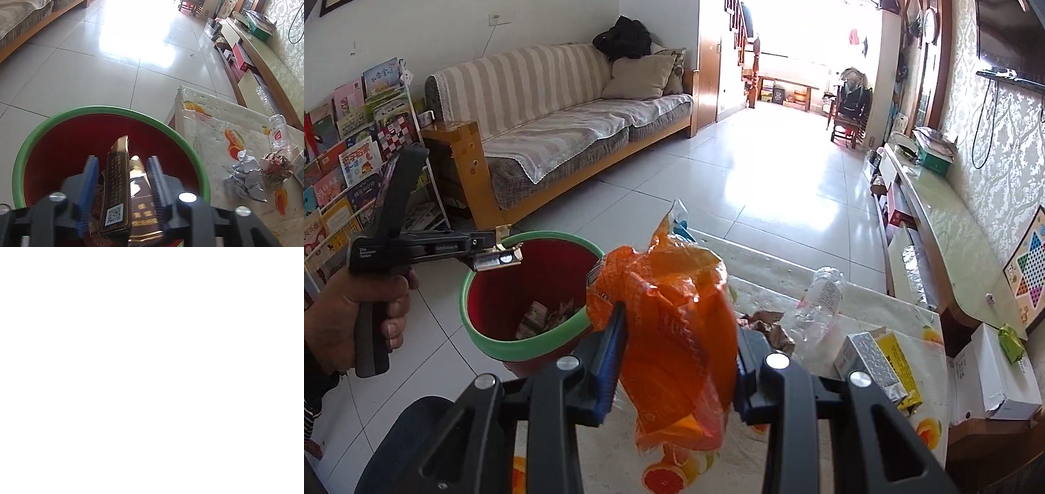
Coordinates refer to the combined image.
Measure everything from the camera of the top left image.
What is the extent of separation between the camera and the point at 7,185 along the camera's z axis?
514 mm

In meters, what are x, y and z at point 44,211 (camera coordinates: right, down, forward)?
(-0.041, 0.036, 0.060)

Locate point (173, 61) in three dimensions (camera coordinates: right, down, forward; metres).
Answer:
(0.181, -0.494, 1.446)

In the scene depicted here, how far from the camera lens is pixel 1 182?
0.508 meters

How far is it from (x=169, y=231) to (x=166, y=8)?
3.184 m

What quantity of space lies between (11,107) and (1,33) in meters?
0.368

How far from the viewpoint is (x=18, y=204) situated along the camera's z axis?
0.148 metres

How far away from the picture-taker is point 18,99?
75.8 cm

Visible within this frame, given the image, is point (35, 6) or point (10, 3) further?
point (35, 6)

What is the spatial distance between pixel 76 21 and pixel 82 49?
1.862 ft

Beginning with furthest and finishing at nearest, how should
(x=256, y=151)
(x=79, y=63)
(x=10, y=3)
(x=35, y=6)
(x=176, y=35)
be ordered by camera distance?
(x=176, y=35) → (x=79, y=63) → (x=35, y=6) → (x=10, y=3) → (x=256, y=151)

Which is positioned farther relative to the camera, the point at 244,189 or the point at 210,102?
the point at 210,102

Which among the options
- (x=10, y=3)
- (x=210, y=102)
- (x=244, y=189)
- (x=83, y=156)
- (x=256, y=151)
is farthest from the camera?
(x=10, y=3)

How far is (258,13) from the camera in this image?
4.902 feet

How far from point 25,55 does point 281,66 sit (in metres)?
1.878

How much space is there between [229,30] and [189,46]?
1.524ft

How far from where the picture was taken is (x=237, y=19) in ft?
5.087

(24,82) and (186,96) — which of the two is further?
(24,82)

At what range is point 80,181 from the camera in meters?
0.087

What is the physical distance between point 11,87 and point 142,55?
3.101 ft

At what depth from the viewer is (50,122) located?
224 mm

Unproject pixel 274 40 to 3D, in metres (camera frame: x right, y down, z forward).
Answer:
(1.225, -0.758, 1.405)

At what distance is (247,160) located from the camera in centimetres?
27.9
